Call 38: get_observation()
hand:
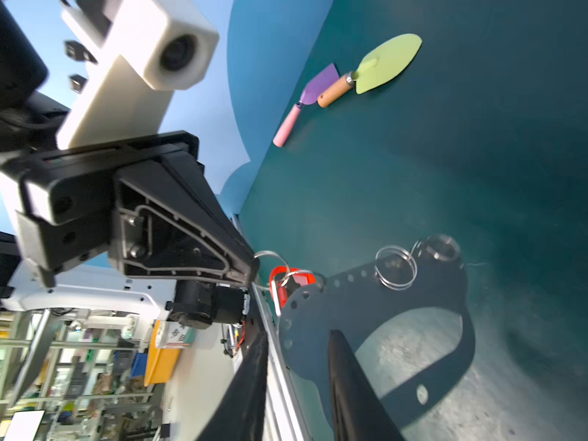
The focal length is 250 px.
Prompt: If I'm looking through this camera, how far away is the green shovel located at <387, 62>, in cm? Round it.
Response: 33 centimeters

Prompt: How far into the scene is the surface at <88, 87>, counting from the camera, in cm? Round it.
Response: 10 centimeters

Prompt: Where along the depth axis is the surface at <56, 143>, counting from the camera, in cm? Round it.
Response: 12 centimeters

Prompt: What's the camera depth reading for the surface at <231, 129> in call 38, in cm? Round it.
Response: 65 centimeters

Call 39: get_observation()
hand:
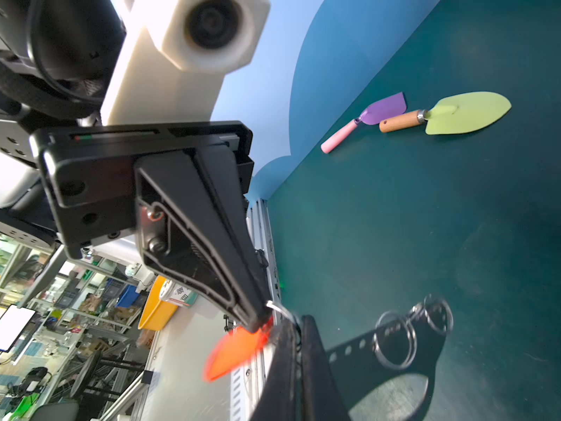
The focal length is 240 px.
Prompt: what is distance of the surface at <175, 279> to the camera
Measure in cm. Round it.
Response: 12 centimeters

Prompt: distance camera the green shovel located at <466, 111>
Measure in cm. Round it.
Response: 31 centimeters

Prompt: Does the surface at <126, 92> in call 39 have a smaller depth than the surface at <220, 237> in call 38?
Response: yes

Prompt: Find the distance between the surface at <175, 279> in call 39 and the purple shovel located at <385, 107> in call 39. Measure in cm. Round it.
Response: 48 centimeters

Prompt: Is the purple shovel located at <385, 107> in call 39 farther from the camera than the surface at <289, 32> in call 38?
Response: no

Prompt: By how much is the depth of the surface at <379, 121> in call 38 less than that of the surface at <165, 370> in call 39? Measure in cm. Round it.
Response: 35 centimeters

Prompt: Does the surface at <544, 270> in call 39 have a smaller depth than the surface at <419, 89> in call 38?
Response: yes

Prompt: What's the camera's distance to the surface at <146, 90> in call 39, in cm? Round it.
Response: 10 centimeters

